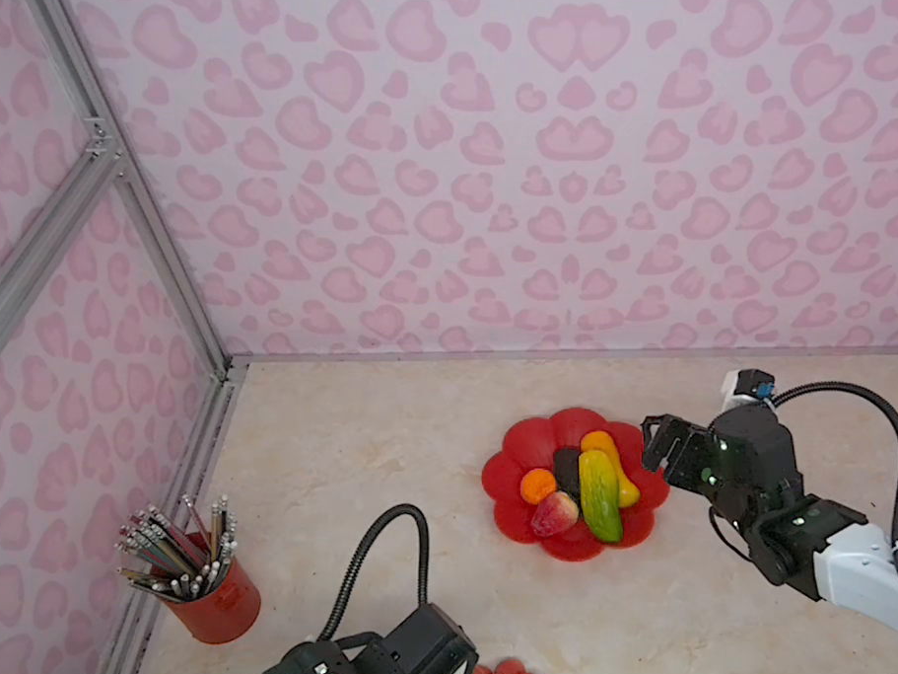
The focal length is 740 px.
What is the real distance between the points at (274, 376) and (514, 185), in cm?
50.9
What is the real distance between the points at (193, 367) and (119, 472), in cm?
26.3
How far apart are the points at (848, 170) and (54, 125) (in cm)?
101.3
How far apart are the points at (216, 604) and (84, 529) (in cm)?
22.1
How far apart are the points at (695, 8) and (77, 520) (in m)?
0.97
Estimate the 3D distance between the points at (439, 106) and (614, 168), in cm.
25.0
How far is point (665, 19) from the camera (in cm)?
87.8
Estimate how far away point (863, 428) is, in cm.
114.5
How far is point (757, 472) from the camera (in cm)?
66.1
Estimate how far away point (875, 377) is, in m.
1.22
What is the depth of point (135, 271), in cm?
103.9
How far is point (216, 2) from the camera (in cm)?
85.3
